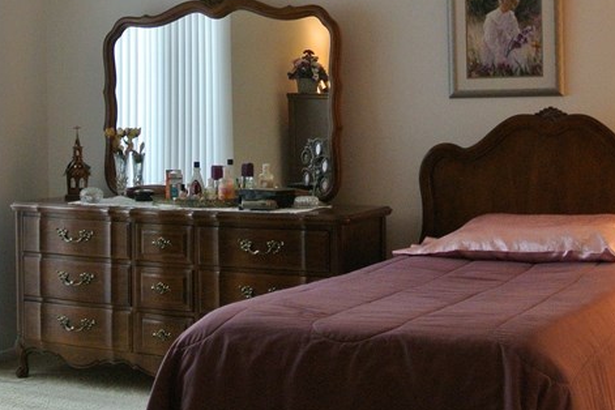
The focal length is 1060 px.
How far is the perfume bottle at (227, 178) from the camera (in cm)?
457.6
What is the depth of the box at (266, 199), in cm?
440.1
